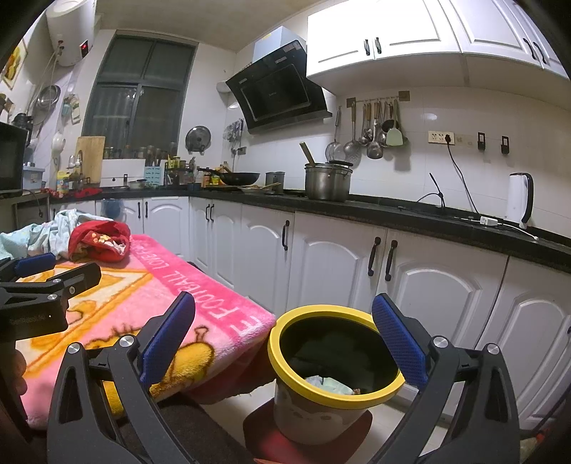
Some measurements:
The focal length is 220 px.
### how far away is the spot at pixel (238, 285) from the camera in this shot
Give it in m. Round it.
1.3 m

### how far away is the spot at pixel (326, 121) from the camera in this shot
Give it in m. Round it.
1.4 m

### how far away is the spot at pixel (235, 157) from the camera in this shot
Give it in m. Round it.
2.2 m

### how far away is the spot at pixel (253, 103) from the camera in this shot
Give it in m. Round it.
1.6 m

### how far away is the spot at pixel (296, 312) from the camera in this shot
Give it in m. Round it.
0.4 m

### how far away is the spot at pixel (291, 311) from the camera in this shot
Give it in m. Round it.
0.4 m

### depth from camera for the spot at pixel (193, 145)
Give it in m. Round it.
2.1 m

